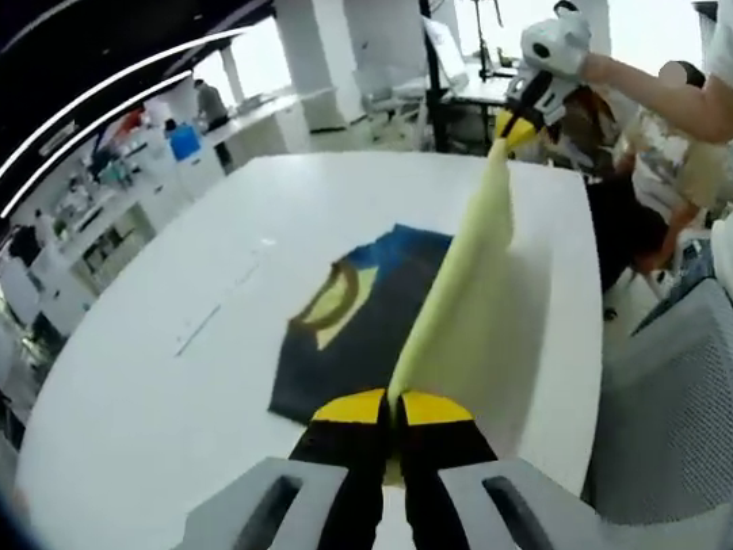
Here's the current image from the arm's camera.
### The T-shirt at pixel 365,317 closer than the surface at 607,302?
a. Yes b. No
a

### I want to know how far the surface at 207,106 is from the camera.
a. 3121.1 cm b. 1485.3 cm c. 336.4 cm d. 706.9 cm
c

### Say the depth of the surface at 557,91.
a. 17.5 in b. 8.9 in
b

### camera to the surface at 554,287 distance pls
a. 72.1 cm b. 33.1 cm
b

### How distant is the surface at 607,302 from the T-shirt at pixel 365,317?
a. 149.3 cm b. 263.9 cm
a

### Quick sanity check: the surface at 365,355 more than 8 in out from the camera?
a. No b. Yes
b

